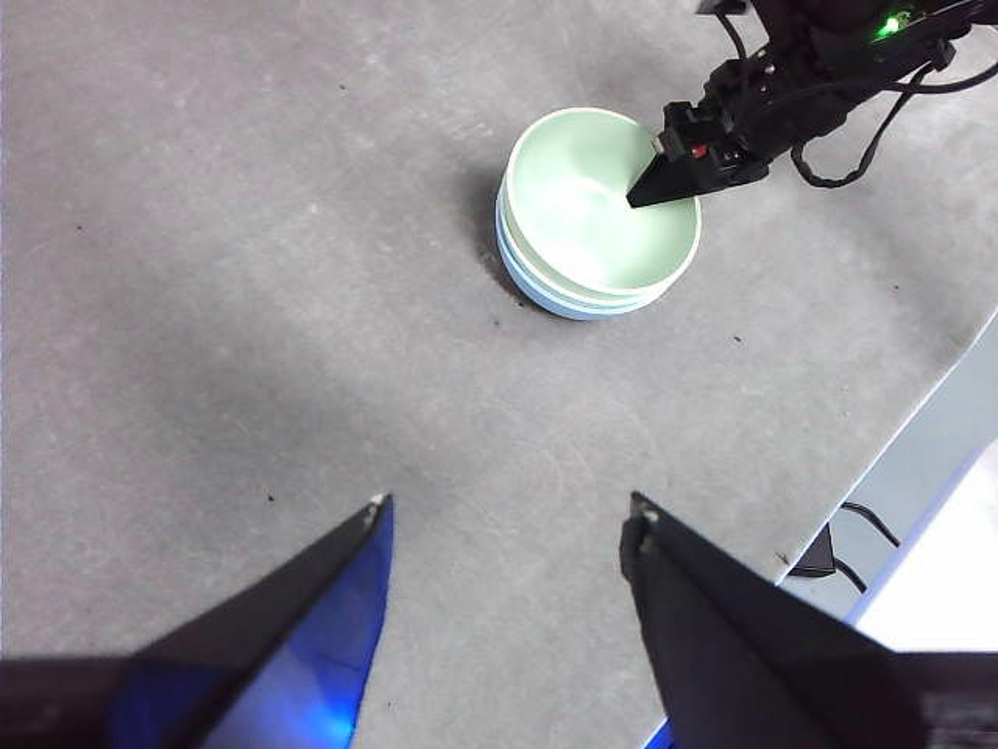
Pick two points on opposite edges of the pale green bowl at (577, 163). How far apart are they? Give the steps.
Real span ≈ 14.2 cm
Opposite edges: (526, 131), (674, 279)
Apparent span = √((674 - 526)² + (279 - 131)²) = 209 px
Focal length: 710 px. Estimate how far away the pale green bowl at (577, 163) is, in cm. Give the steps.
Depth = focal length × real span / apparent span = 710 × 14.2 / 209 = 48.2 cm
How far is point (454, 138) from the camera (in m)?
0.577
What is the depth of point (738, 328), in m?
0.539
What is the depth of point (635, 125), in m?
0.492
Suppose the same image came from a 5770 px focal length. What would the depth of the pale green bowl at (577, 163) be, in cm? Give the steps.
Depth = focal length × real span / apparent span = 5770 × 14.2 / 209 = 392.0 cm
